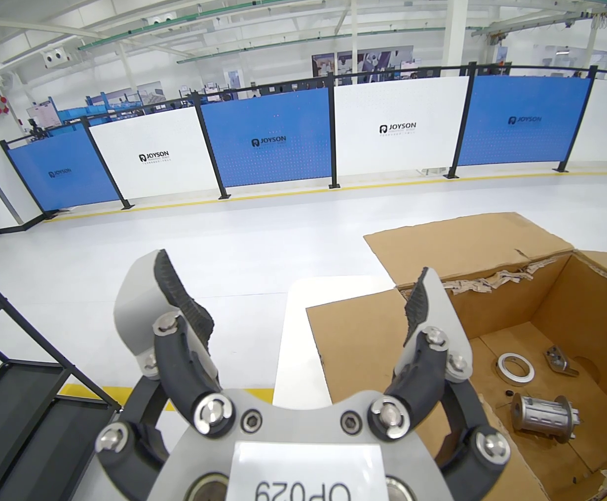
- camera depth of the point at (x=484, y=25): 7.54 meters.
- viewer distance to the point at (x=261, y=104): 2.51 meters.
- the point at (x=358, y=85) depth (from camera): 2.39 meters.
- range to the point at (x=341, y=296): 0.53 meters.
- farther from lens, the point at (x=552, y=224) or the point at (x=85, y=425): The point at (x=552, y=224).
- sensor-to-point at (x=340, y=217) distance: 2.34 meters.
